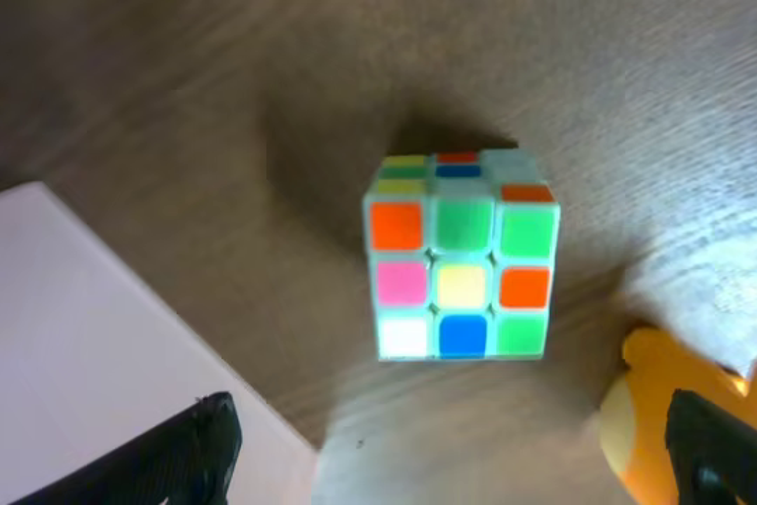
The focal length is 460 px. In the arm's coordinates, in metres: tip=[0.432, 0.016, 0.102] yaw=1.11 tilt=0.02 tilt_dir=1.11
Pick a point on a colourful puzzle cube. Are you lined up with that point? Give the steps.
Colourful puzzle cube: at (463, 209)
Spot straight below the gripper: (439, 296)
Error right in the picture ≈ 0.007 m
Error up in the picture ≈ 0.028 m
Picture right, in the arm's axes = (cos(yaw), sin(yaw)) = (cos(1.11), sin(1.11)) = (0.445, 0.896)
Picture up, in the arm's axes = (-sin(yaw), cos(yaw)) = (-0.896, 0.445)
Move = error right · picture right + error up · picture up = 0.007 · (0.445, 0.896) + 0.028 · (-0.896, 0.445) = (-0.022, 0.019) m
Target = tip + move = (0.432, 0.016) + (-0.022, 0.019) = (0.410, 0.035) m
Distance to move = √((-0.022)² + 0.019²) = 0.029 m
Lined up (within 0.02 m)? 0.029 ≥ 0.02, so no
